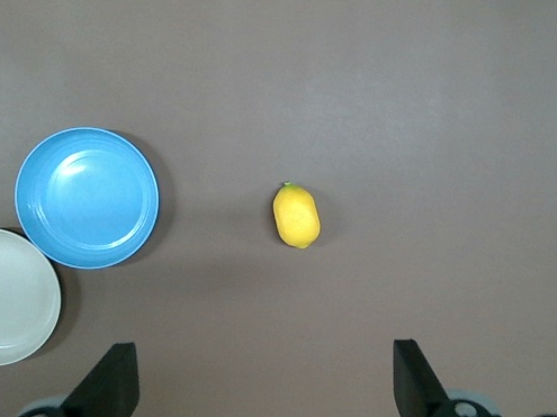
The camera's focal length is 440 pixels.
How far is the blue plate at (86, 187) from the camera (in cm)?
60.3
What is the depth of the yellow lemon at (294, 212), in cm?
60.0
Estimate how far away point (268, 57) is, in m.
0.62
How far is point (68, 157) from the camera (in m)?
0.61
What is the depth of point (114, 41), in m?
0.61
